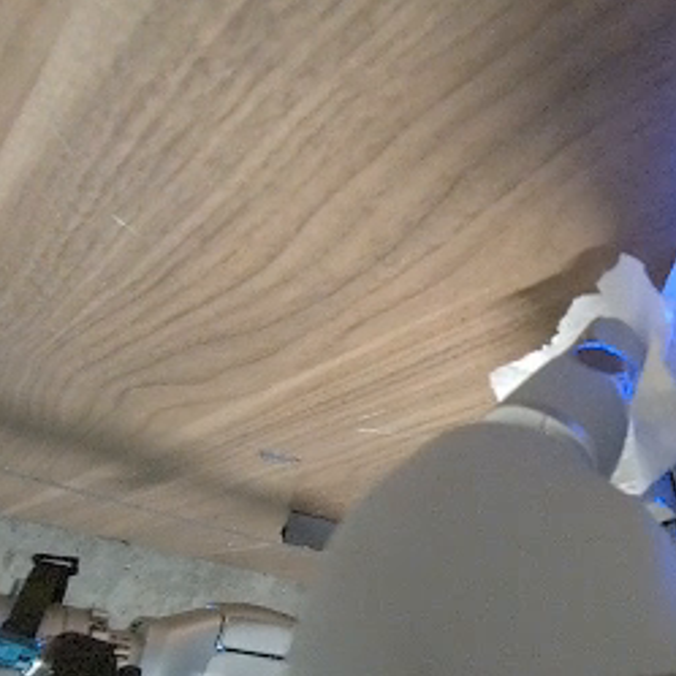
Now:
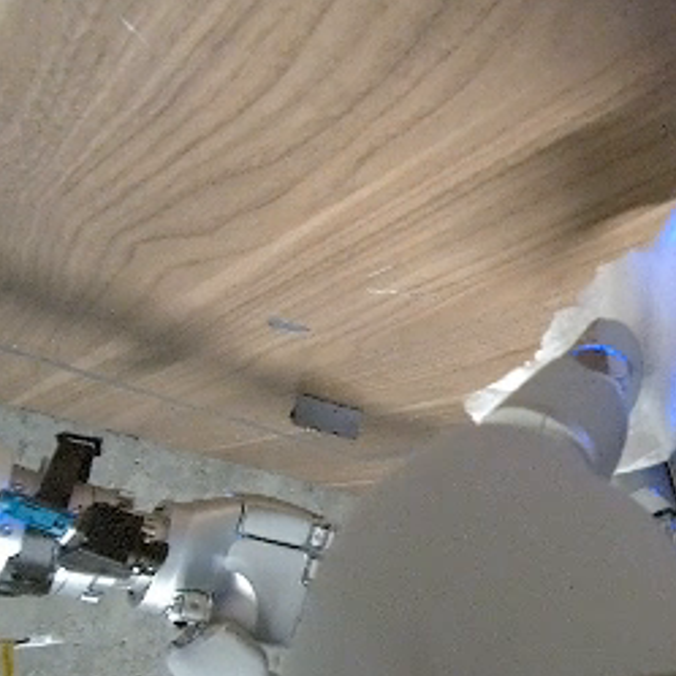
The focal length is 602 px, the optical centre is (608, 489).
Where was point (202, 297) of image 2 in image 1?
[195, 431]
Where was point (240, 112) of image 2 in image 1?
[230, 289]
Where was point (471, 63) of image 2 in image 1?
[459, 255]
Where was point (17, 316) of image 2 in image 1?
[9, 444]
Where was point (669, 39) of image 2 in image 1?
[656, 239]
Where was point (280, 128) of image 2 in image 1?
[270, 302]
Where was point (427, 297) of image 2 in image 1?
[419, 436]
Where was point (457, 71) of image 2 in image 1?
[445, 261]
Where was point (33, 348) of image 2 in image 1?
[25, 470]
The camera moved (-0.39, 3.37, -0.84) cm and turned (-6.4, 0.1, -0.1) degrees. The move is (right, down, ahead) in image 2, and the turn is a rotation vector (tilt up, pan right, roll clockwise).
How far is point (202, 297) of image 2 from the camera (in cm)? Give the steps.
Match in image 1: (195, 431)
Lens distortion: small, but non-square pixels can throw off triangulation
Depth ≈ 35.0 cm
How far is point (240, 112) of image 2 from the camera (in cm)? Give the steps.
Match in image 1: (230, 289)
Lens distortion: small, but non-square pixels can throw off triangulation
Depth ≈ 21.2 cm
